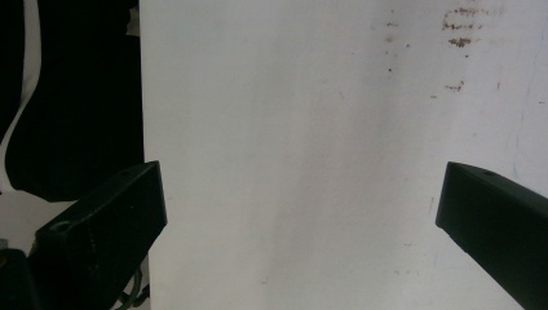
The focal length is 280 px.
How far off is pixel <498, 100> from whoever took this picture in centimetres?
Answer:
22.0
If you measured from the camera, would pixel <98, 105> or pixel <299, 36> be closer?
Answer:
pixel <299, 36>
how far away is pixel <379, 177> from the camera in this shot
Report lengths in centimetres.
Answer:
22.9
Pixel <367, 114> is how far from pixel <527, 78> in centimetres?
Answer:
12.8
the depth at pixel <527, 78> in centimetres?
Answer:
21.7
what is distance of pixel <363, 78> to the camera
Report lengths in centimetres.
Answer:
21.4
